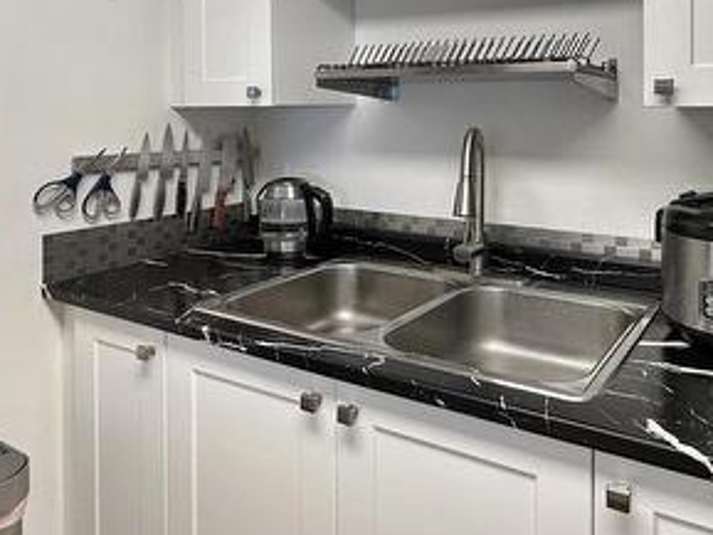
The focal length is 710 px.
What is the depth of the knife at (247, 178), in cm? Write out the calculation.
Edge pixels: (248, 128), (248, 217)
Real span parallel to the image plane ≈ 30.0 cm
Span in the image = 217 - 128 = 89 px
Depth = focal length * real span / span in the image = 710 * 30.0 / 89 = 239.3 cm
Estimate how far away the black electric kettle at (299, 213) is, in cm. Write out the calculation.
Edge pixels: (294, 176), (294, 261)
Real span parallel to the image plane ≈ 24.7 cm
Span in the image = 261 - 176 = 85 px
Depth = focal length * real span / span in the image = 710 * 24.7 / 85 = 206.3 cm
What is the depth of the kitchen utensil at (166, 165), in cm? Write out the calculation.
Edge pixels: (170, 124), (160, 218)
Real span parallel to the image plane ≈ 27.8 cm
Span in the image = sqrt((170 - 160)^2 + (218 - 124)^2) = 95 px
Depth = focal length * real span / span in the image = 710 * 27.8 / 95 = 207.8 cm
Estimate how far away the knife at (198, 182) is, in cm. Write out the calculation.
Edge pixels: (200, 143), (194, 232)
Real span parallel to the image plane ≈ 27.6 cm
Span in the image = sqrt((200 - 194)^2 + (232 - 143)^2) = 89 px
Depth = focal length * real span / span in the image = 710 * 27.6 / 89 = 220.2 cm
